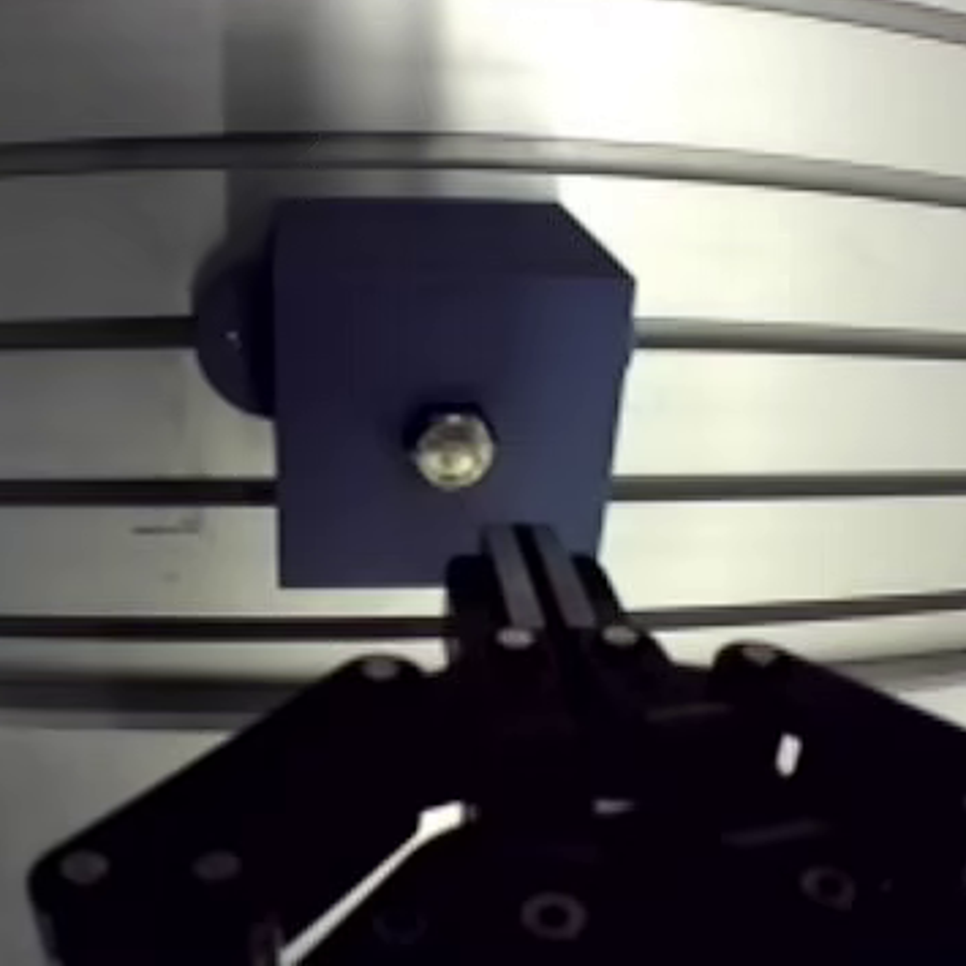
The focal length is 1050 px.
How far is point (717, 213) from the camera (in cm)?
27.0
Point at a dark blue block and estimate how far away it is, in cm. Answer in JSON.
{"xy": [453, 303], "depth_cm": 20.9}
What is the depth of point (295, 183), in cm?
26.5
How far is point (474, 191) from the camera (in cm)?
26.6
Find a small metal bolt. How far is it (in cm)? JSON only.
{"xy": [453, 450], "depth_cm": 21.8}
